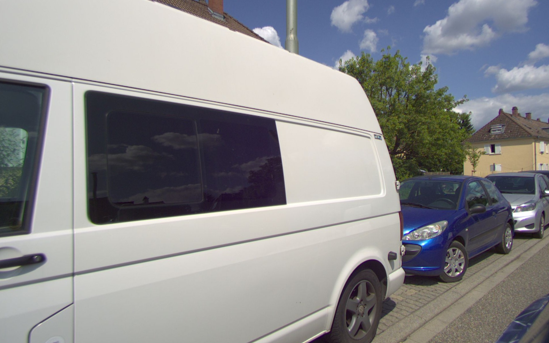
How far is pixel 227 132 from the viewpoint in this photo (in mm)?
1831

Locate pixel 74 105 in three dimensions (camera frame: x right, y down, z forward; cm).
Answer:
(-89, -28, 136)

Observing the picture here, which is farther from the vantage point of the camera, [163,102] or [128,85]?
[163,102]

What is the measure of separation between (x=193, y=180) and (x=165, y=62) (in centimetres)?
65

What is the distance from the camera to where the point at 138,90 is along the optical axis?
4.88 feet

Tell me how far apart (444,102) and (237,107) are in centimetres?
2078

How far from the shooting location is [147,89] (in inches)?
59.3

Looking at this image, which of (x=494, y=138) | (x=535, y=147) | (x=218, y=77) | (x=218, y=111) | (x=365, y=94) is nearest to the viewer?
(x=218, y=77)

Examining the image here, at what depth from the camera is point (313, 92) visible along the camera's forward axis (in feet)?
8.11

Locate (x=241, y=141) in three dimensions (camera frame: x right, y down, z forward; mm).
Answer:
(-215, -185, 1965)

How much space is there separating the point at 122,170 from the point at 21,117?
43 centimetres

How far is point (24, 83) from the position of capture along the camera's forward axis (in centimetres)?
125

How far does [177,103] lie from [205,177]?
43 cm

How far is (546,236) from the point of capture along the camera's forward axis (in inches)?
278

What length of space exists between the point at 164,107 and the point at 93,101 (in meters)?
0.32

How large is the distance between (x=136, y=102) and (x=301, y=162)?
109 centimetres

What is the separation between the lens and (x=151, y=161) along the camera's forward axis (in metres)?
1.62

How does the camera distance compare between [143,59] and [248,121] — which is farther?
[248,121]

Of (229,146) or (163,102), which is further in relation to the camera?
(229,146)

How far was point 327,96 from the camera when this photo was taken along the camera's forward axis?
8.48 feet

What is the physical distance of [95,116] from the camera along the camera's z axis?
4.61 ft

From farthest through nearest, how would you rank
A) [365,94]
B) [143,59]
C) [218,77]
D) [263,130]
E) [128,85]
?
[365,94] → [263,130] → [218,77] → [143,59] → [128,85]

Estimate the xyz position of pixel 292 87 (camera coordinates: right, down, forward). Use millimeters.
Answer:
(136, -604, 2270)
